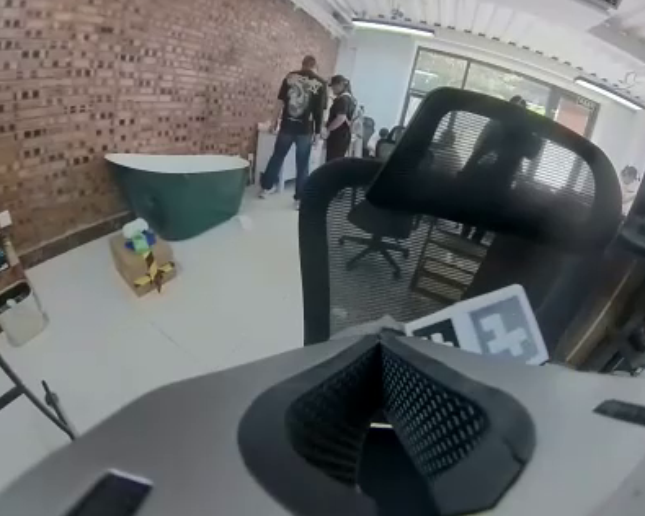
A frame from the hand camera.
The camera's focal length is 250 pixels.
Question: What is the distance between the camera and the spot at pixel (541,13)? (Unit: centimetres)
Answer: About 90.0 centimetres

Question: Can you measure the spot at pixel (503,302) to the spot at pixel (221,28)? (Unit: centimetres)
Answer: About 283.9 centimetres

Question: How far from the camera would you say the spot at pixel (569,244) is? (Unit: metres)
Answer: About 0.239 metres

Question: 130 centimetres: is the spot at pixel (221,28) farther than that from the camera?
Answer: Yes

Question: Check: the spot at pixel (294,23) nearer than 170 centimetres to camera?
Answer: No

